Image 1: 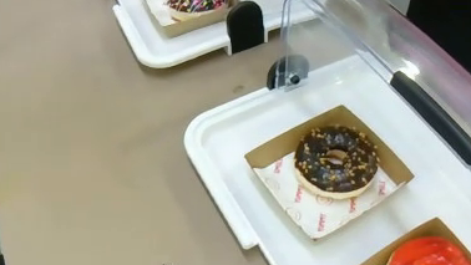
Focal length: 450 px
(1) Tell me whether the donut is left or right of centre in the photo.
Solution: right
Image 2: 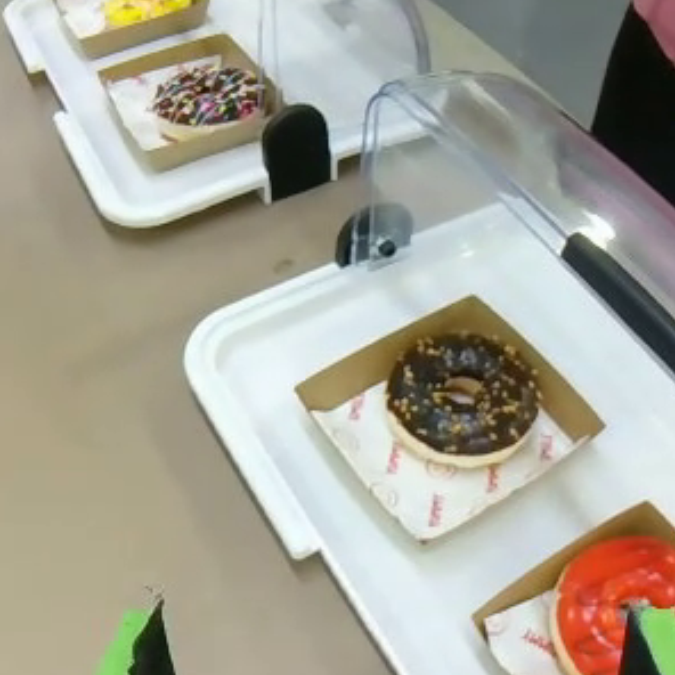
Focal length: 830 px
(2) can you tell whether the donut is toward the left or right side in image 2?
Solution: right
